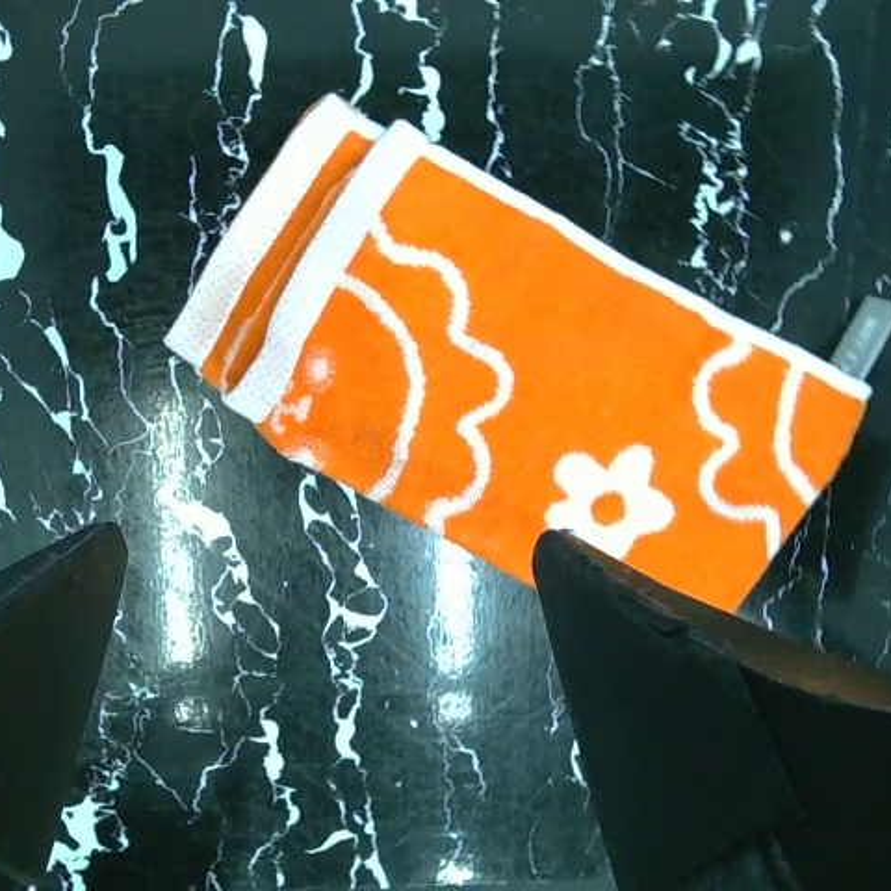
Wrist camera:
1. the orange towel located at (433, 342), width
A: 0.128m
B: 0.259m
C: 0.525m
A
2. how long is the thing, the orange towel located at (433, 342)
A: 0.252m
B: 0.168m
A
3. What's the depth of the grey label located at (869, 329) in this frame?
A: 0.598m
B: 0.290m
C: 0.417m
B
